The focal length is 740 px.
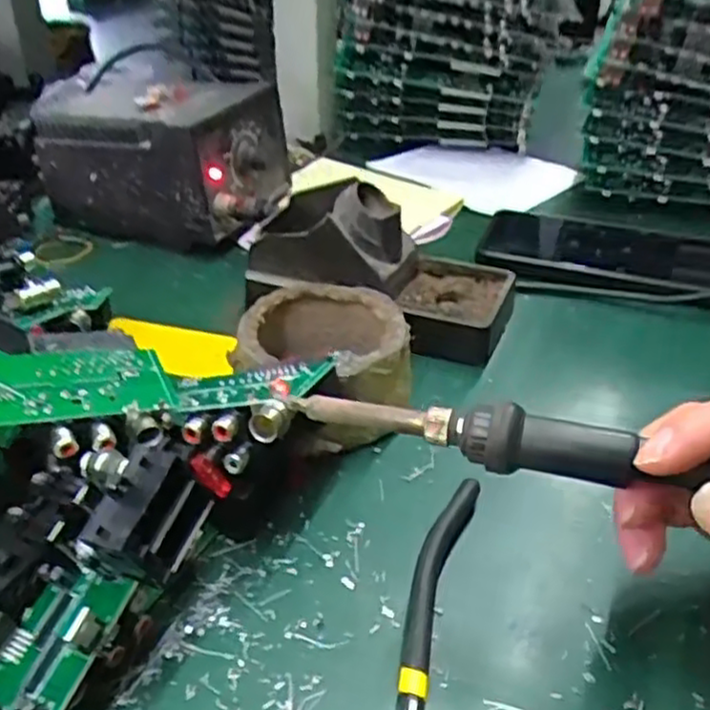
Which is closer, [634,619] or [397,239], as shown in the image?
[634,619]

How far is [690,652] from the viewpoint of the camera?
26.4 cm

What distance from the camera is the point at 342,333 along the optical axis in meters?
0.405

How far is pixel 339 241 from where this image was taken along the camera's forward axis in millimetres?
412

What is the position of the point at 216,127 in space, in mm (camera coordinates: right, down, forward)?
(-93, -152, 493)

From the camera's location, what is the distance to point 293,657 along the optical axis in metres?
0.263

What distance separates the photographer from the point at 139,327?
1.448 ft

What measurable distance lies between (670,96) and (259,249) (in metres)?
0.304

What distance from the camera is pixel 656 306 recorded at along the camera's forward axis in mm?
446

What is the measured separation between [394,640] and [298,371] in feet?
0.356

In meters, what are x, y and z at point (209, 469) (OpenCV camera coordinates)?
(-0.048, 0.038, 0.245)

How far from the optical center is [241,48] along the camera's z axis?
0.850m

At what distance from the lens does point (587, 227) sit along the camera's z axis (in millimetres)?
549

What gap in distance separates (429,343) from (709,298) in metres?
0.176

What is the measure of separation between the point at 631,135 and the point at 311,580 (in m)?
0.411

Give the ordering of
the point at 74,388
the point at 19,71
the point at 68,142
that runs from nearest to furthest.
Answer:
the point at 74,388
the point at 68,142
the point at 19,71

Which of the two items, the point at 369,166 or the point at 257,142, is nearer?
the point at 257,142

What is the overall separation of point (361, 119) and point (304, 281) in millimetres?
299

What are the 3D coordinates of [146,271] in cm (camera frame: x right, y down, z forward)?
(-14.6, -5.8, 51.6)

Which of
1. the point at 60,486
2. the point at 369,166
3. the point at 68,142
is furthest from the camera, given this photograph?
the point at 369,166

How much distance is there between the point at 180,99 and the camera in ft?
1.706

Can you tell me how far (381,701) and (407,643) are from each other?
0.82 inches

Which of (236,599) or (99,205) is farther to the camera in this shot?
(99,205)
